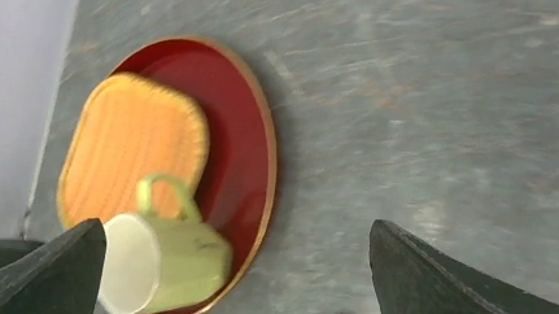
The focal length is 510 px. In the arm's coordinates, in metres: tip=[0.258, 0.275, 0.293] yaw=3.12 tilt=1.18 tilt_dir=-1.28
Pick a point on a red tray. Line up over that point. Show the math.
Red tray: at (237, 186)
Going straight down, the gripper lands at: (469, 252)
Offset right in the picture ≈ -0.206 m
Offset up in the picture ≈ 0.069 m
Picture right, in the arm's axes = (cos(yaw), sin(yaw)) = (cos(3.12), sin(3.12)) = (-1.000, 0.022)
Picture up, in the arm's axes = (-sin(yaw), cos(yaw)) = (-0.022, -1.000)
Move = offset right · picture right + offset up · picture up = -0.206 · (-1.000, 0.022) + 0.069 · (-0.022, -1.000) = (0.204, -0.074) m
Target = tip + move = (0.258, 0.275) + (0.204, -0.074) = (0.462, 0.201) m
Length of the move = √(0.204² + (-0.074)²) = 0.217 m
Already lined up (within 0.02 m)? 0.217 ≥ 0.02, so no
